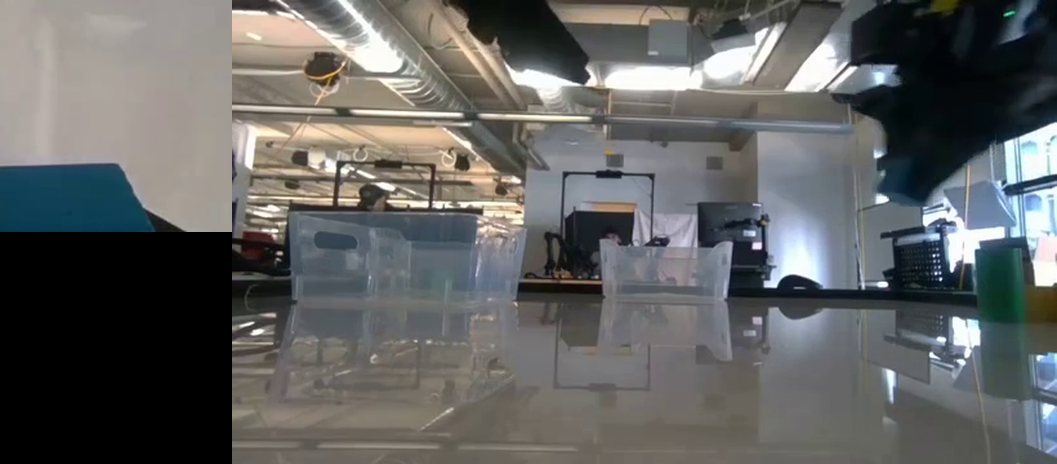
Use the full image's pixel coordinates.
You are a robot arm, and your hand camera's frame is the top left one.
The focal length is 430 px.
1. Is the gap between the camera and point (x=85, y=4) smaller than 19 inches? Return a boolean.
true
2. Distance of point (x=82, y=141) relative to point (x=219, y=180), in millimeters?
Close to 84 millimeters.
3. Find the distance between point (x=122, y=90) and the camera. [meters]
Maybe 0.23 meters.
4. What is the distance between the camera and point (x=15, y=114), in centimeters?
Roughly 20 centimeters.
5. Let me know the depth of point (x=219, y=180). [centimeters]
25 centimeters, roughly.
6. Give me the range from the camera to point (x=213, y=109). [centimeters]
Close to 25 centimeters.
